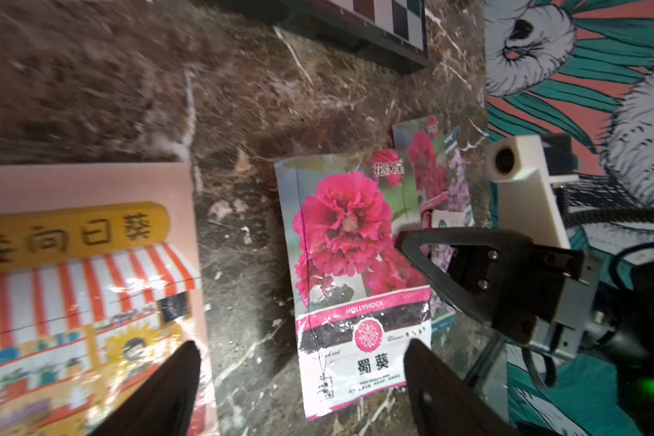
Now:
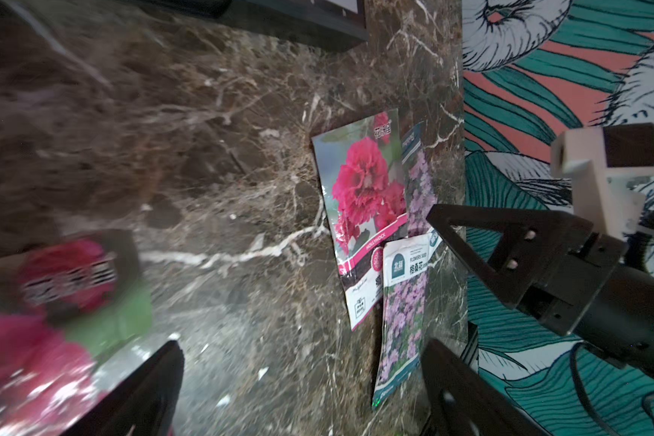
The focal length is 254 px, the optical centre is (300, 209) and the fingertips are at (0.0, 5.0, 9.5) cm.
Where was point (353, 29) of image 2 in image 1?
[421, 60]
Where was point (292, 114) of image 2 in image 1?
[381, 110]
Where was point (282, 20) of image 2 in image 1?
[381, 54]
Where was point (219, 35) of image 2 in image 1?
[351, 61]
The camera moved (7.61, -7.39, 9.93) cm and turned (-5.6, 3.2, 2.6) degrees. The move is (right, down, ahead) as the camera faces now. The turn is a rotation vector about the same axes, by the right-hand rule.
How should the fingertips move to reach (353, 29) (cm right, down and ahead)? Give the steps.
Same point in image 1: (421, 60)
Lens distortion: small
Without the rotation = (421, 60) rotated by (5.6, -3.2, -2.6) degrees = (404, 23)
Shift in x = 404 - 353 = 51 px
Pixels from centre = 404 - 300 = 104 px
Depth = (focal length × move right - pixels from centre × move ahead) / shift = (254 × 7.61 - 104 × 9.93) / 51 = (1932.94 - 1032.72) / 51 = 900.22 / 51 = 17.7 cm
Right of the camera ≈ 3.7 cm
Down from the camera ≈ -11.8 cm
From the fingertips = (right, down, depth) - fingertips = (3.7, -11.8, 17.7) - (0.0, 5.0, 9.5) = (3.7, -16.8, 8.2) cm
Would the fingertips close on that exact spot? no
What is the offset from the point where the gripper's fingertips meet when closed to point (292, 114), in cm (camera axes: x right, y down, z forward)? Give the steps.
Same point in image 1: (381, 110)
Lens distortion: small
Without the rotation = (381, 110) rotated by (5.6, -3.2, -2.6) degrees = (364, 79)
Shift in x = 364 - 292 = 72 px
Pixels from centre = 364 - 300 = 64 px
Depth = (focal length × move right - pixels from centre × move ahead) / shift = (254 × 7.61 - 64 × 9.93) / 72 = (1932.94 - 635.52) / 72 = 1297.42 / 72 = 18.0 cm
Right of the camera ≈ -0.5 cm
Down from the camera ≈ -6.2 cm
From the fingertips = (right, down, depth) - fingertips = (-0.5, -6.2, 18.0) - (0.0, 5.0, 9.5) = (-0.5, -11.2, 8.5) cm
Would the fingertips close on that exact spot? no
